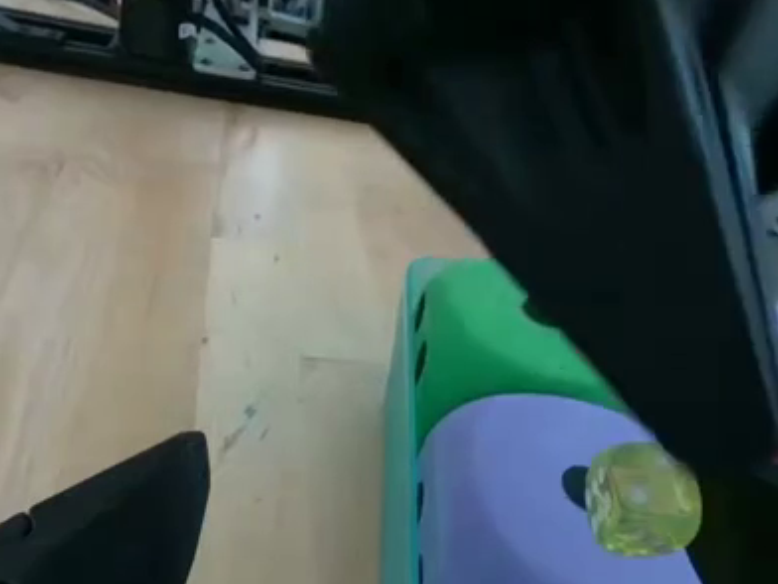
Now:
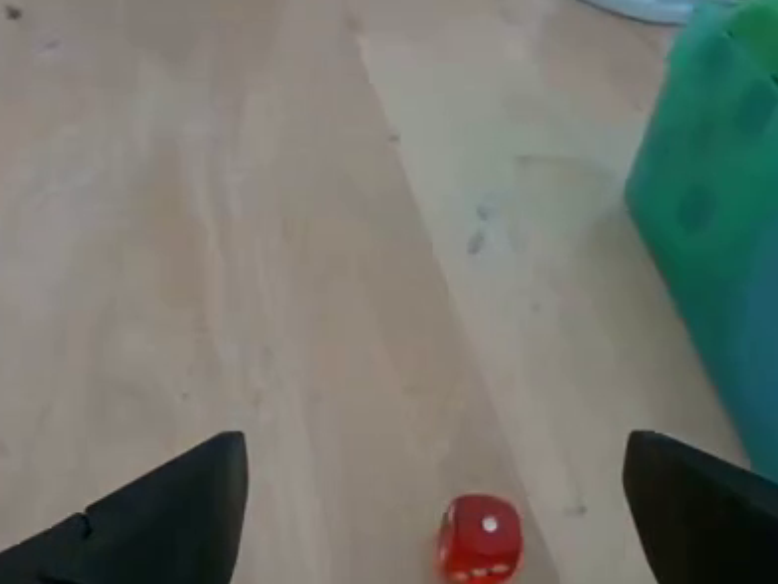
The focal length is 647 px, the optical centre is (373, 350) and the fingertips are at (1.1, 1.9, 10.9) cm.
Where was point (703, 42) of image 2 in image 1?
[415, 297]
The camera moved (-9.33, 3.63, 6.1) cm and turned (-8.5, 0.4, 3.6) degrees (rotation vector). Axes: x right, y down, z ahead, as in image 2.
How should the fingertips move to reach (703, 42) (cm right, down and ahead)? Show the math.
In image 1: (415, 297)
Lens distortion: small
With the camera's turn undone = (415, 297) rotated by (8.5, -0.4, -3.6) degrees = (405, 196)
Shift in x = 405 - 703 = -298 px
Pixels from centre = 405 - 373 = 32 px
Depth = (focal length * move right - pixels from centre * move ahead) / shift = (647 * (-9.33) - 32 * 6.1) / (-298) = (-6036.51 - 195.2) / (-298) = -6231.71 / (-298) = 20.9 cm
Right of the camera: about 10.8 cm
Down from the camera: about -10.1 cm
From the fingertips = (right, down, depth) - fingertips = (10.8, -10.1, 20.9) - (1.1, 1.9, 10.9) = (9.7, -12.0, 10.0) cm
If I closed now, would that point be between the fingertips? no
